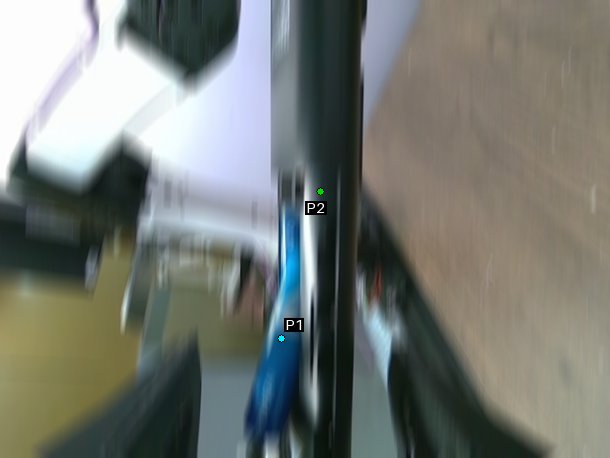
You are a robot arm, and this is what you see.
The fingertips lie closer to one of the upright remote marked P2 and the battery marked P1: the battery.
